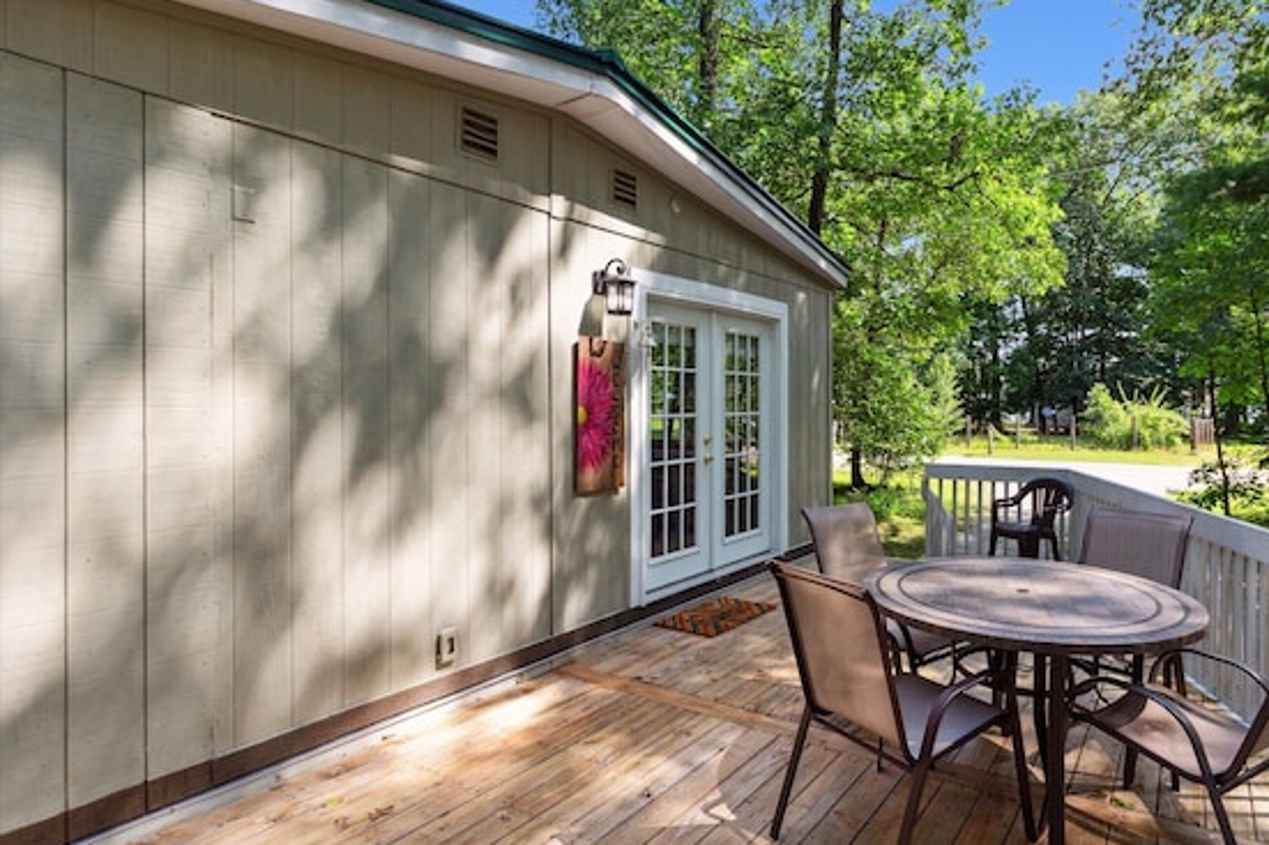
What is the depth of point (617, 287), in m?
4.297
